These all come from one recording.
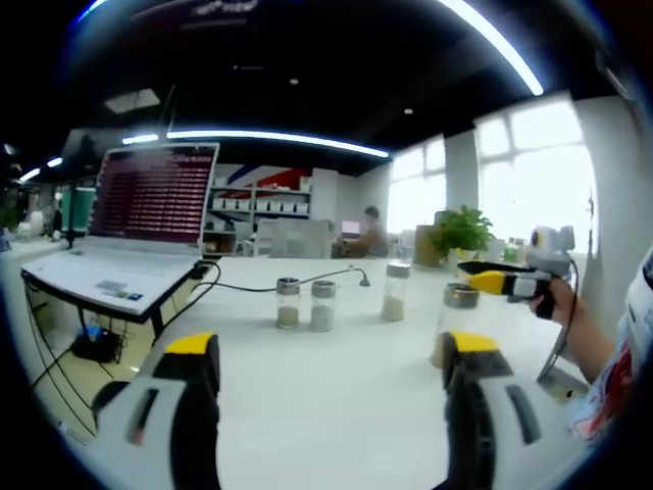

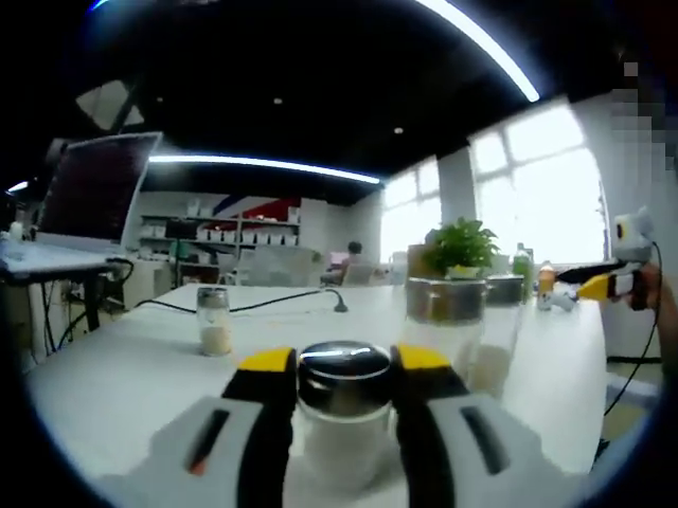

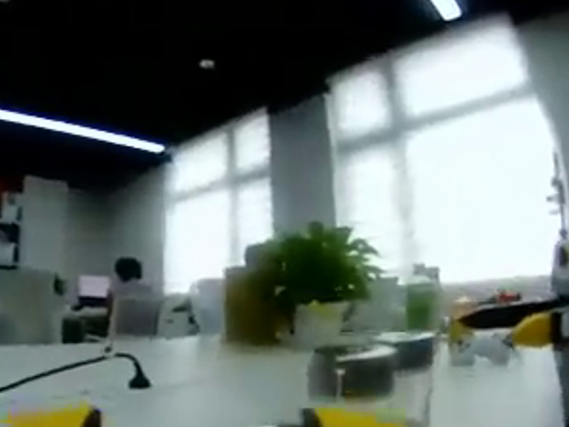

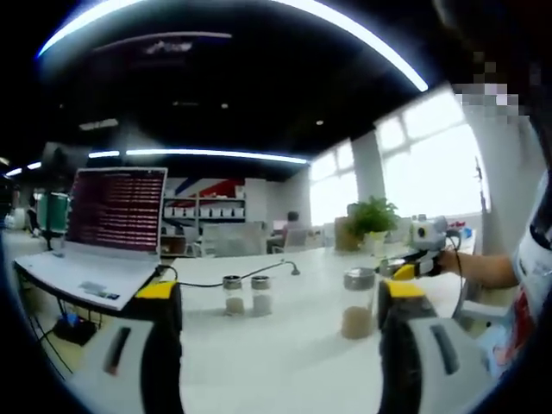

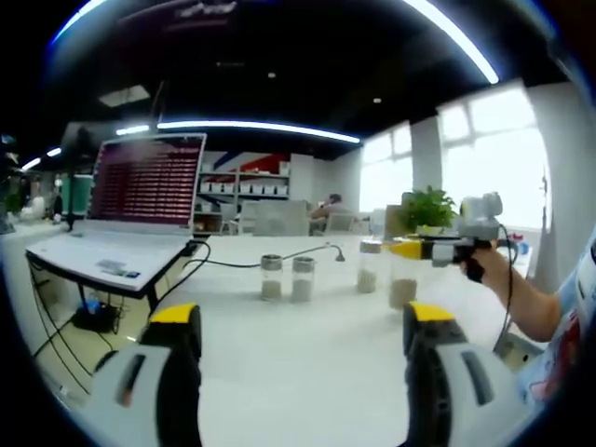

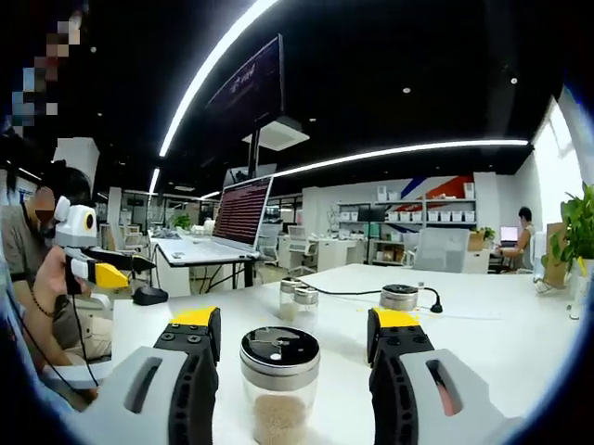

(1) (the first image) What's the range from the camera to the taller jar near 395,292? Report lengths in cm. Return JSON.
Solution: {"value_cm": 43}
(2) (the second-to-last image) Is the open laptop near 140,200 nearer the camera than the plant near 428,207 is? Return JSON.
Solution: {"value": true}
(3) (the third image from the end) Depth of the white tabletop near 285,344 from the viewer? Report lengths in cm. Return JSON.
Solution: {"value_cm": 24}
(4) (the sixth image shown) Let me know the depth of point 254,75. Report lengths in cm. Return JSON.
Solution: {"value_cm": 52}
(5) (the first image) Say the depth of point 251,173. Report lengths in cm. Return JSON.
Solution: {"value_cm": 505}
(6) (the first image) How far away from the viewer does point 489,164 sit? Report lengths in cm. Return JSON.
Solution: {"value_cm": 216}
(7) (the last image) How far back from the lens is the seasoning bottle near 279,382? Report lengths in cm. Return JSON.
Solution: {"value_cm": 9}
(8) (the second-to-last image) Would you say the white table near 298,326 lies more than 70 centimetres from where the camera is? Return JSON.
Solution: {"value": false}
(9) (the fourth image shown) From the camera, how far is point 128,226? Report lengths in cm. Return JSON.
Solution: {"value_cm": 32}
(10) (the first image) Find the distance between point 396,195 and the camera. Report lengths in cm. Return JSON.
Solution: {"value_cm": 428}
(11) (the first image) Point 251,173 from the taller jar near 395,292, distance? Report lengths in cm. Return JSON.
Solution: {"value_cm": 548}
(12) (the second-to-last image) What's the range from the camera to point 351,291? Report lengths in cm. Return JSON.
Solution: {"value_cm": 44}
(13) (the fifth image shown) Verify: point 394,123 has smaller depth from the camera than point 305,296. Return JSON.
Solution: {"value": false}
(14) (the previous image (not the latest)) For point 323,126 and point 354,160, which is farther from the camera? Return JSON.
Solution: {"value": "point 354,160"}
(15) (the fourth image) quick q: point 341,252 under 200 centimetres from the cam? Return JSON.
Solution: {"value": true}
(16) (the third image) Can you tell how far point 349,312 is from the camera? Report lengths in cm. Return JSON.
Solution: {"value_cm": 118}
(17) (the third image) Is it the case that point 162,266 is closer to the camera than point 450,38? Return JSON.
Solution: {"value": false}
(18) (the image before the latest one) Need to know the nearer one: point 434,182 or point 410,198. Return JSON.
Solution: {"value": "point 410,198"}
